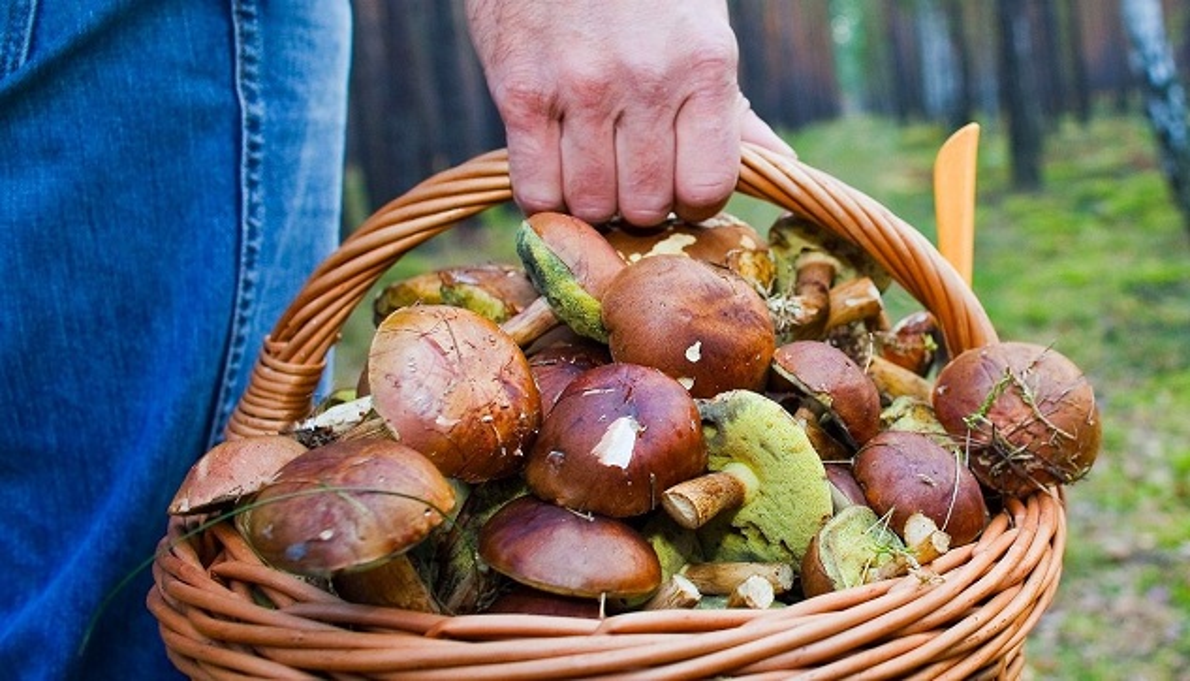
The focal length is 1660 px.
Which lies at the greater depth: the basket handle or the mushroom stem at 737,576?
the basket handle
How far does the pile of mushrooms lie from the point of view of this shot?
0.603 meters
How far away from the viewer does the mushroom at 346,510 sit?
0.528 meters
